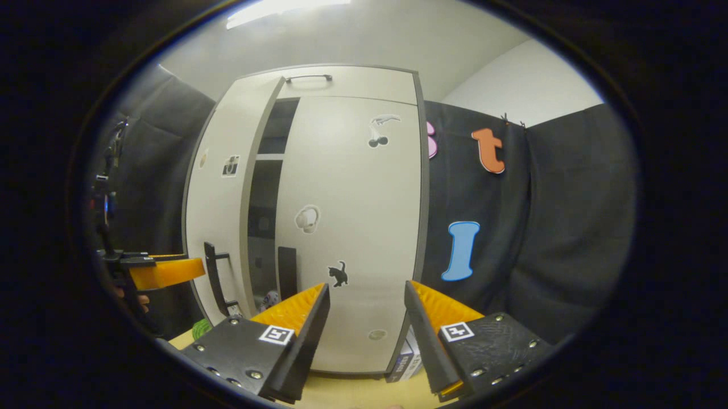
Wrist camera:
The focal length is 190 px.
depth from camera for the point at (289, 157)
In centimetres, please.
30.6 cm.
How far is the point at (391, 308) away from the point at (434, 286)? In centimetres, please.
48.4 cm.
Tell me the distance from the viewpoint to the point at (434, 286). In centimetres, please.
68.6 cm.
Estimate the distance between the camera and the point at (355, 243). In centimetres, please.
30.5 cm.
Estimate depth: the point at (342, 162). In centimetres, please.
31.2 cm.
